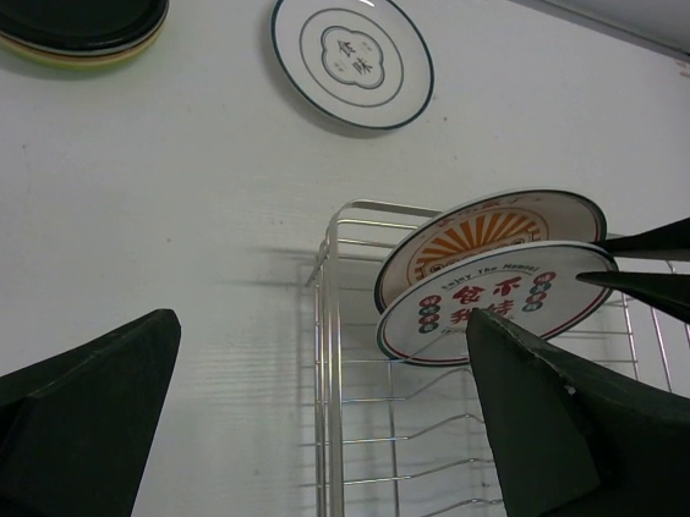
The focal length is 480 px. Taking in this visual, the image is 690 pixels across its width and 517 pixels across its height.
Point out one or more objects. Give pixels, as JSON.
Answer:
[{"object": "dish rack", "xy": [322, 334]}]

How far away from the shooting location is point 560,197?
1.007 ft

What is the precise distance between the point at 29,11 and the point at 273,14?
7.87 inches

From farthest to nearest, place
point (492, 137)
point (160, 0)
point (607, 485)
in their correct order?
point (492, 137) → point (160, 0) → point (607, 485)

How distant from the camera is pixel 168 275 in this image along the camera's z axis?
13.99 inches

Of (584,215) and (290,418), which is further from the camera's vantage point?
(290,418)

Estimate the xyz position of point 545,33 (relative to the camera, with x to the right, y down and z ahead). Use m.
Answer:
(0.266, -0.299, 0.638)

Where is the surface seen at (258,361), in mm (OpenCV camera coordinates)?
(-66, 79, 363)

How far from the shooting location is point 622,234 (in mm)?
582

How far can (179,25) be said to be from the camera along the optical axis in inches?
16.55

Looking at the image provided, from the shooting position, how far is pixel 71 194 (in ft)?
1.131

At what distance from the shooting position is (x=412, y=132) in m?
0.495

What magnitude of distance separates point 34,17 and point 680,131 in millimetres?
801

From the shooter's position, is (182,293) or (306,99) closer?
(182,293)

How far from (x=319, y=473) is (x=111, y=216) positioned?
24.8 centimetres

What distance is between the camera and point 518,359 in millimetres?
107

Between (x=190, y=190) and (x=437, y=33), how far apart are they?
35.2 cm

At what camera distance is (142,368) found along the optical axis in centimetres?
12.2
